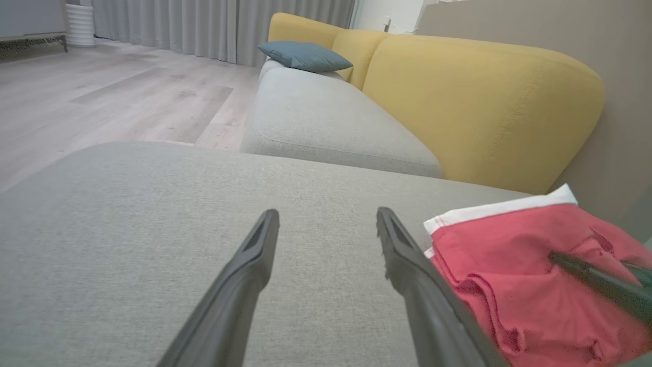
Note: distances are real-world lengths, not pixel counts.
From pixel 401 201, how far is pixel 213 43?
366.2cm

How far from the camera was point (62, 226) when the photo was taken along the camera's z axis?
8.48 inches

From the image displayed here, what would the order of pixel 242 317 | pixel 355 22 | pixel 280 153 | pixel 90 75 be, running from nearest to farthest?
pixel 242 317 < pixel 280 153 < pixel 90 75 < pixel 355 22

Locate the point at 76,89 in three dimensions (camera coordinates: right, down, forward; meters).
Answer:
(-1.473, -0.618, 1.393)

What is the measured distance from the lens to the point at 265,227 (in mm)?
90

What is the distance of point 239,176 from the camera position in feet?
1.118

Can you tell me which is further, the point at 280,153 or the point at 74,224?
the point at 280,153

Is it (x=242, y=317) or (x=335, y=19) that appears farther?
(x=335, y=19)

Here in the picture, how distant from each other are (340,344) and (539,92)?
27.83 inches

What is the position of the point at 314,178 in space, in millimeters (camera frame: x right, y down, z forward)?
(-18, -25, 378)

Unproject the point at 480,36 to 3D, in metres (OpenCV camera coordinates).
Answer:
(0.697, -0.716, 1.095)

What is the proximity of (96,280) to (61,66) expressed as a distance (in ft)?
8.225

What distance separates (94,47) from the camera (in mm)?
2366

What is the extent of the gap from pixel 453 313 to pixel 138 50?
369.4cm

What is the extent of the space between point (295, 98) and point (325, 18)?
303.5 centimetres

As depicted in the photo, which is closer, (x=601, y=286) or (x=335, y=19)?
(x=601, y=286)

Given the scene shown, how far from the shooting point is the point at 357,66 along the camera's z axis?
65.09 inches

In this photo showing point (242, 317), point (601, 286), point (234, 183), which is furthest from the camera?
point (234, 183)

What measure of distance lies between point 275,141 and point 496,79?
0.586 metres

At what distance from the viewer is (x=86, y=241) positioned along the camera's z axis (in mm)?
207

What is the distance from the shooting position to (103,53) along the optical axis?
225.6cm

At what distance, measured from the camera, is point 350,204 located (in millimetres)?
329

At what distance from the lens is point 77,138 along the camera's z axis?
0.985 metres
